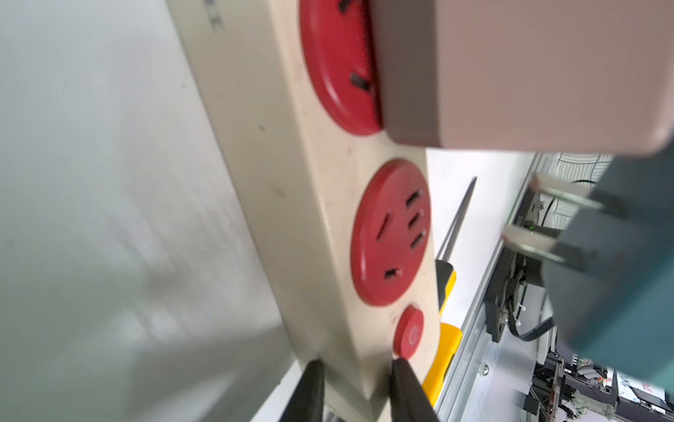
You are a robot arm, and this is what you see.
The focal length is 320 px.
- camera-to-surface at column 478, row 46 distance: 0.047 m
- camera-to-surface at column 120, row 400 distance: 0.066 m
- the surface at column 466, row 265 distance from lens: 0.225 m
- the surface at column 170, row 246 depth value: 0.067 m
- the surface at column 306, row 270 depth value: 0.075 m
